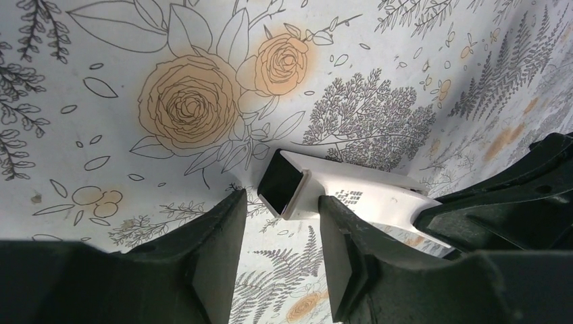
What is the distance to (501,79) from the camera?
0.821ft

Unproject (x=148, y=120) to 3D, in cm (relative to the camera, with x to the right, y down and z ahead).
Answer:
(-5.1, -1.6, 10.5)

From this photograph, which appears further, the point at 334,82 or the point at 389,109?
the point at 389,109

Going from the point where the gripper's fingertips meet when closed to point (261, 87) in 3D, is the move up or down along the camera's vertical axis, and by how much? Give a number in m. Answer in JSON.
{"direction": "up", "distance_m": 0.052}

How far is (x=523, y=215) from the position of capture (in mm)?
193

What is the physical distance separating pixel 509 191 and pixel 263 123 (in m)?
0.174

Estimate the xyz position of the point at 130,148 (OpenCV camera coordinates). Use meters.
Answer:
(-0.058, -0.006, 0.107)

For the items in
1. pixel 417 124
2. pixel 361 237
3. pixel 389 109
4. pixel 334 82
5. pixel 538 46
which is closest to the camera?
pixel 361 237

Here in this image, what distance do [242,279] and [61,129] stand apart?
0.468ft

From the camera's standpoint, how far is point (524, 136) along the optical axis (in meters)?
0.387

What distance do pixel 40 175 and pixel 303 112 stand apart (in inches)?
4.18

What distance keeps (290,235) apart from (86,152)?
13.2 centimetres

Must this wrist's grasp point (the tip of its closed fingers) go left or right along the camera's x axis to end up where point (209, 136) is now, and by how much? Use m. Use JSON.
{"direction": "left", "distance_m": 0.031}

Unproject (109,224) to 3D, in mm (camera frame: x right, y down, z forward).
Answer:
(-74, 24, 119)

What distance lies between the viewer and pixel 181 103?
0.356 feet

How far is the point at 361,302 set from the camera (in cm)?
7.7

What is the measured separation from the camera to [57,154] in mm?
95

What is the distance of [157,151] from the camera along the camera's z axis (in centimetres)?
11.3

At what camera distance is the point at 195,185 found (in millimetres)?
133

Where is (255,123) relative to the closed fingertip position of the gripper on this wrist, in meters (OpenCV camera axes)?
(-0.012, -0.037, -0.017)

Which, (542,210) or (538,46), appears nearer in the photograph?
(542,210)

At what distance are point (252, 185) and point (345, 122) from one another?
0.064 meters

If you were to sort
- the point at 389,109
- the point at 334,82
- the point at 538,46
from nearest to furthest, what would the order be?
the point at 334,82 → the point at 389,109 → the point at 538,46

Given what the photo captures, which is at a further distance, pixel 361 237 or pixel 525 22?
pixel 525 22

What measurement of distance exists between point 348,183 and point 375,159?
5.6 cm

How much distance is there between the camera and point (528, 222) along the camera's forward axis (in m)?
0.193

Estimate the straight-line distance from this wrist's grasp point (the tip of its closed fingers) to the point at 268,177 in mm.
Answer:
14
